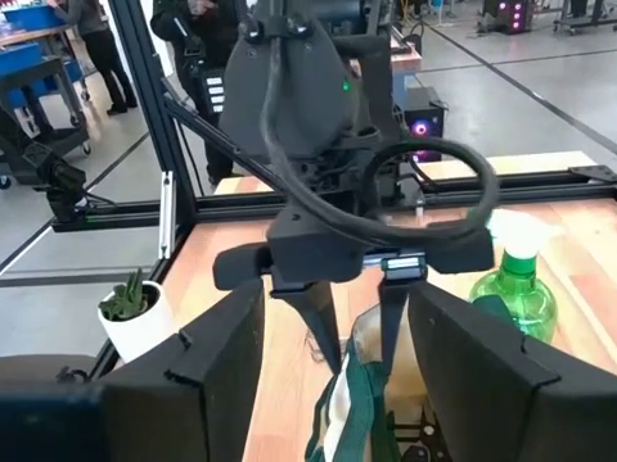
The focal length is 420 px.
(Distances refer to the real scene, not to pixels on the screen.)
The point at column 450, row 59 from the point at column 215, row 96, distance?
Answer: 152.1 inches
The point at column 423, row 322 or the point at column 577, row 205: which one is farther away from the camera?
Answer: the point at column 577, row 205
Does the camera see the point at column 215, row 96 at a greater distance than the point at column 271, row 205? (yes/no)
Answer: yes
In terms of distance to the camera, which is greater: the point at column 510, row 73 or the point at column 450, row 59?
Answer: the point at column 450, row 59
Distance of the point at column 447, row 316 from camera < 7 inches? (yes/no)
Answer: yes
